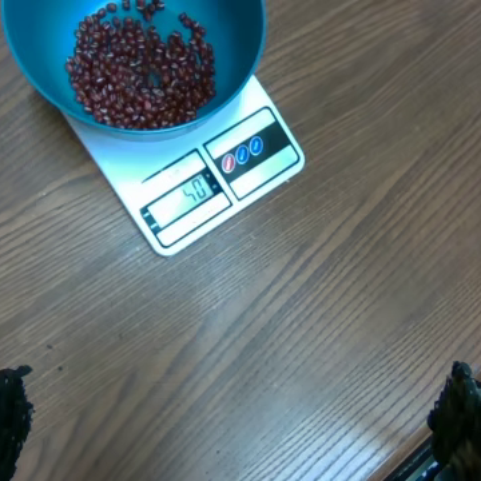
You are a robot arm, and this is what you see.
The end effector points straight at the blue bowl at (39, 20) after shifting 14.0 cm to the left and 7.8 cm up.
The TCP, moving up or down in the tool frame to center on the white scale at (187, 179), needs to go 3.9 cm down.
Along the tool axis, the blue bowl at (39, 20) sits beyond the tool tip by 26.5 cm.
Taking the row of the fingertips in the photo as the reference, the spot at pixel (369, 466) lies below it.
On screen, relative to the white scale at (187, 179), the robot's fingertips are lower.
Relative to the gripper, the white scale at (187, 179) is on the left.
